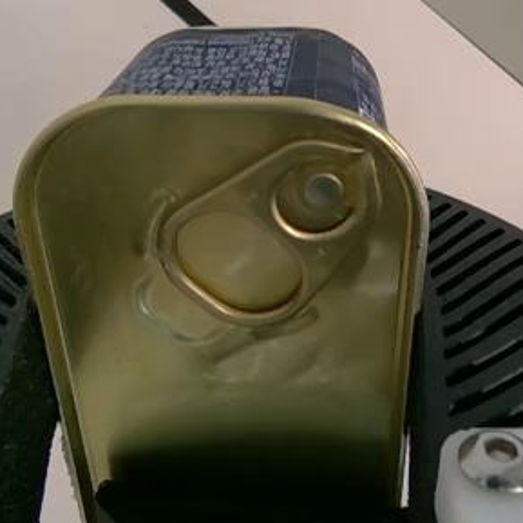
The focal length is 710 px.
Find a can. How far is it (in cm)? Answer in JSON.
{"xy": [225, 247], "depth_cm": 10.2}
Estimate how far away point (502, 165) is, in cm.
60.5
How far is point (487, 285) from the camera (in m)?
0.10
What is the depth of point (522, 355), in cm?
8.9
